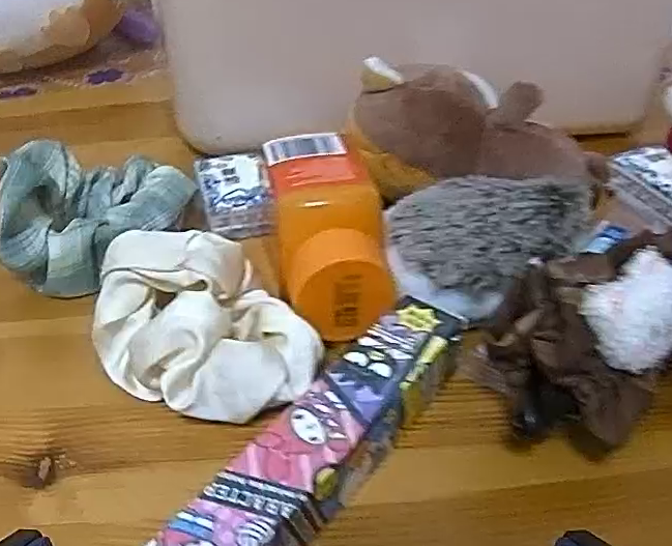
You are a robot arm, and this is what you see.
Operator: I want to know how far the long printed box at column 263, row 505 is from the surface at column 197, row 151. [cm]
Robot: Roughly 24.2 cm in a straight line.
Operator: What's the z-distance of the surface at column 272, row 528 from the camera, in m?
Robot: Approximately 0.193 m.
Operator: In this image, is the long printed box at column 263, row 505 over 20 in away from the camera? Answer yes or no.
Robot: no
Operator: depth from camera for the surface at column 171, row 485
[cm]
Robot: It's 23.1 cm away.
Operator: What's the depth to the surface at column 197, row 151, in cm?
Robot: Maybe 39.9 cm.
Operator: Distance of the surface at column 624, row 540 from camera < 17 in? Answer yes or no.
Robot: yes
